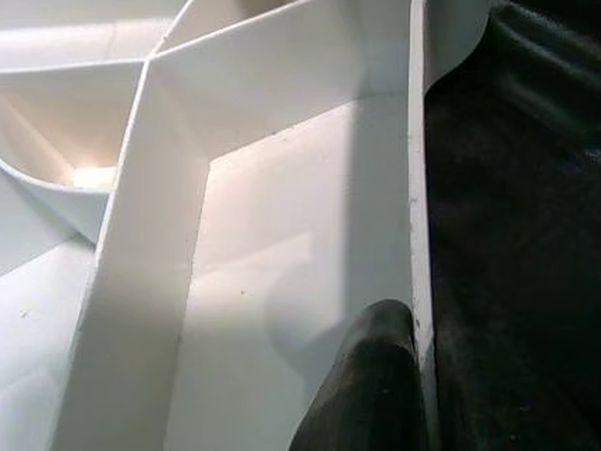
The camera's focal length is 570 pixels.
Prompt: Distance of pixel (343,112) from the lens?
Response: 16.9 centimetres

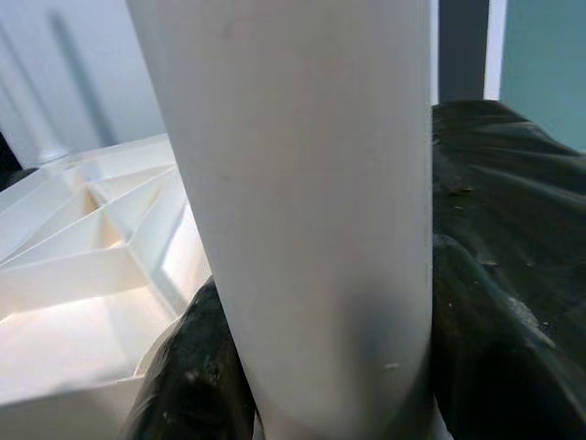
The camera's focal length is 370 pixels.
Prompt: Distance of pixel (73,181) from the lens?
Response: 36.6 centimetres

